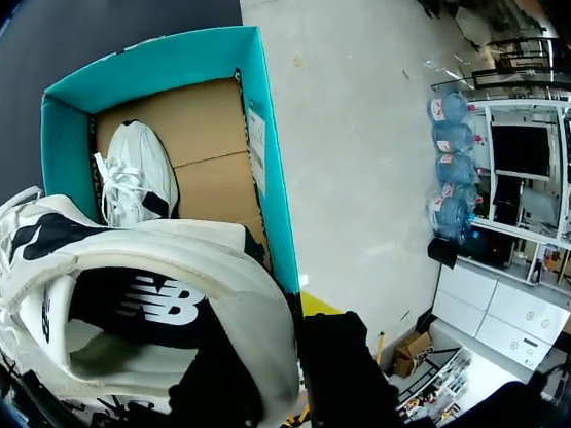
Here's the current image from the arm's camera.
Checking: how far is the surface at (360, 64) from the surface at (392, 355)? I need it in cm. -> roughly 313 cm
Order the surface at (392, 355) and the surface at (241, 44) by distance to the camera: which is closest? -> the surface at (241, 44)
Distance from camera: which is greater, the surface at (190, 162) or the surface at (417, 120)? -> the surface at (417, 120)
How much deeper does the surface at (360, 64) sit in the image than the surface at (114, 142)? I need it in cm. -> roughly 100 cm
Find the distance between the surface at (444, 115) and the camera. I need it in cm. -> roughly 139 cm
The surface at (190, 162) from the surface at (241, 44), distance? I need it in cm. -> roughly 20 cm
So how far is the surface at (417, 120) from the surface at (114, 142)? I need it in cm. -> roughly 200 cm
